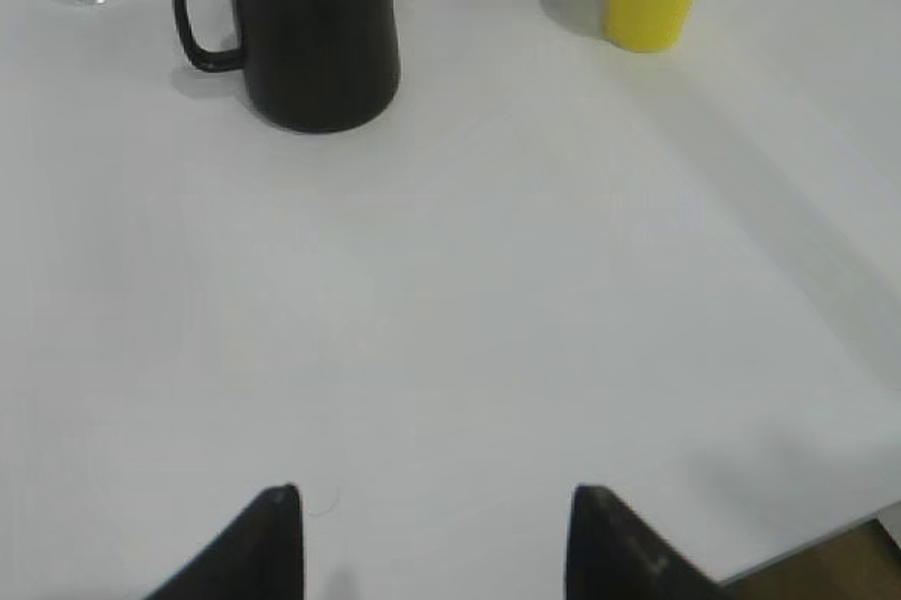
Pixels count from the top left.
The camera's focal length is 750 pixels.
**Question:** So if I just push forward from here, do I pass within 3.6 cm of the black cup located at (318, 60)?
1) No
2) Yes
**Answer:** 1

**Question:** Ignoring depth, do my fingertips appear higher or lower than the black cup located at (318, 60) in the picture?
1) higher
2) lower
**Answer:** 2

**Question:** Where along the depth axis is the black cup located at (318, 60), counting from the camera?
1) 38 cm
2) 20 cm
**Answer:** 1

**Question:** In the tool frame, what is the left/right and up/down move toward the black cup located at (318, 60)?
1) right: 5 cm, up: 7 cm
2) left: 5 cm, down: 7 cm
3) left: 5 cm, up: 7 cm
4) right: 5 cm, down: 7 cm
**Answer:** 3

